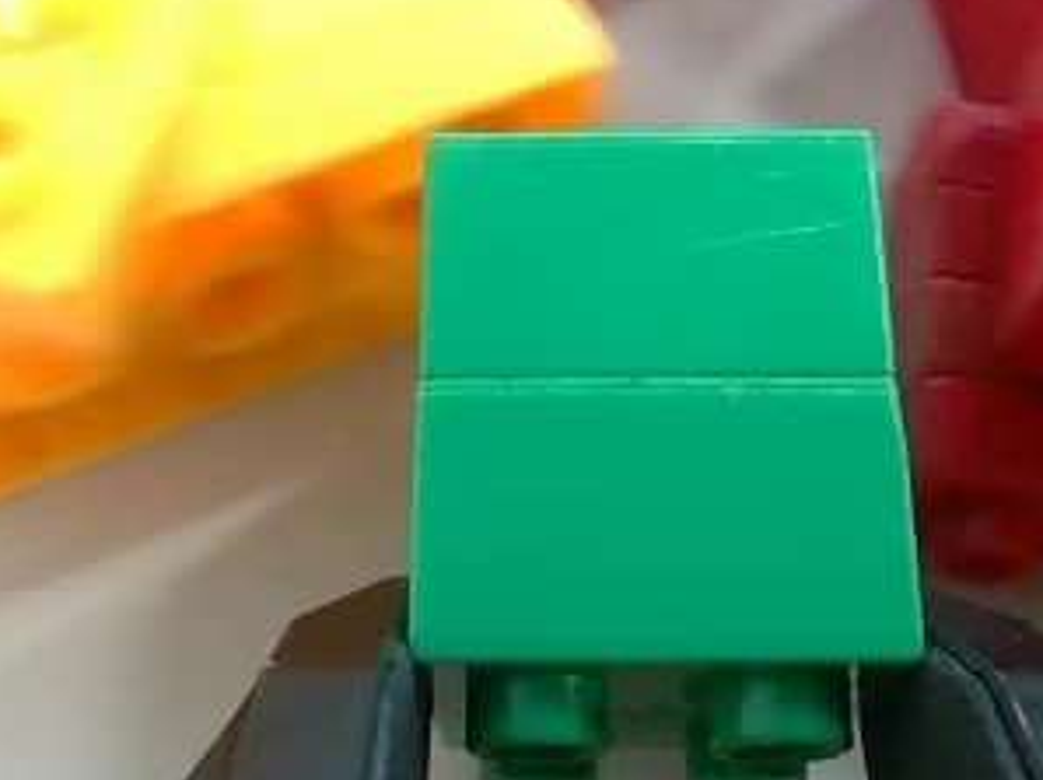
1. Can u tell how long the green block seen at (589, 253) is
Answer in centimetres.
3 centimetres.
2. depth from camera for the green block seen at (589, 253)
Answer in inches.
4 inches.
